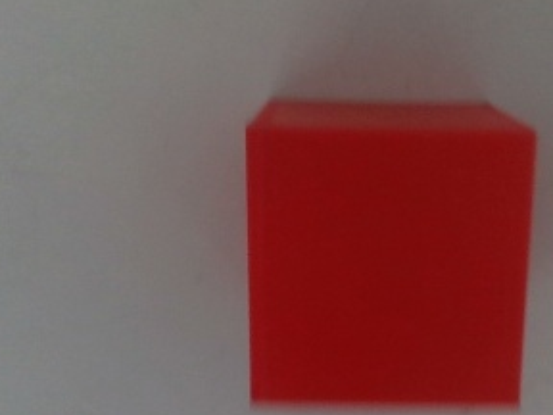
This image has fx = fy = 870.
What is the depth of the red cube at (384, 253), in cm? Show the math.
True size ≈ 5.0 cm
Opposite edges: (249, 250), (529, 258)
Size in the image = √((529 − 249)² + (258 − 250)²) = 280 px
Distance from the camera = focal length × true size / size in the image = 870 × 5.0 / 280 = 15.5 cm
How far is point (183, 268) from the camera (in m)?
0.201
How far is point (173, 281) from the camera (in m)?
0.201
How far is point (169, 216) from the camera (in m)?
0.197
